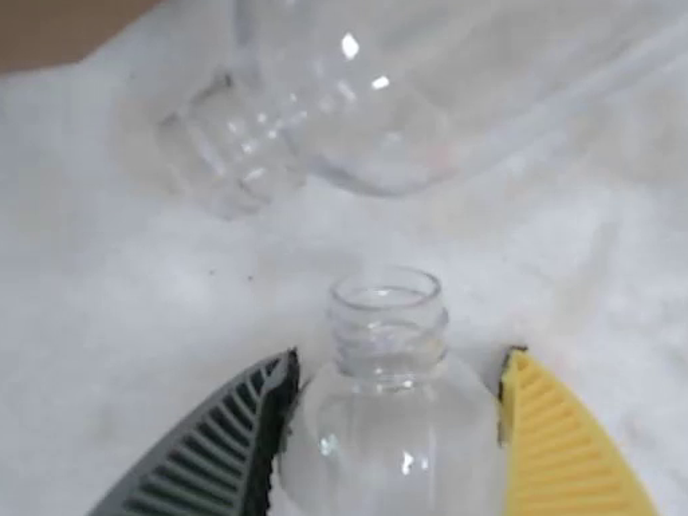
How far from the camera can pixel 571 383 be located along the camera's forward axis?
0.124 m

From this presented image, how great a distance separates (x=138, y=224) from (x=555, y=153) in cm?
8.1

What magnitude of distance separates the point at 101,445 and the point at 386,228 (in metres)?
0.084

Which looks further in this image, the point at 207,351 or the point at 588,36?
the point at 207,351

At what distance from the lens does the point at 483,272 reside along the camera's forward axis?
11.9cm

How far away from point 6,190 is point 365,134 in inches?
2.85

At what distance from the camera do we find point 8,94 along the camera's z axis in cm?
11.8

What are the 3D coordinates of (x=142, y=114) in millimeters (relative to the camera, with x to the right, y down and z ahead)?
(-37, -27, 116)

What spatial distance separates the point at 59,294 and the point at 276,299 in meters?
0.046

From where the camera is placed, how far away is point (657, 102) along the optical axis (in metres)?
0.105

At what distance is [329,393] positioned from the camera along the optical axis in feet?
0.374

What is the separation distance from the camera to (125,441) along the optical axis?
14.0cm

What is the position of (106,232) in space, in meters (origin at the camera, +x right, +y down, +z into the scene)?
(-0.048, -0.005, 0.124)

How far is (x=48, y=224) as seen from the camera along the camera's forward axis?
12.5cm

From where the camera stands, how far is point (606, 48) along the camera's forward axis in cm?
10.3

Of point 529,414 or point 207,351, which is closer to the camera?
point 529,414

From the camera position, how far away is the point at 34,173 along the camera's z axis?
0.399 feet

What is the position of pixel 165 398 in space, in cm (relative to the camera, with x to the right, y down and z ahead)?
(-4.0, 3.1, 13.5)

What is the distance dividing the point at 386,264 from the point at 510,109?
0.121ft

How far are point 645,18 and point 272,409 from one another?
94 millimetres
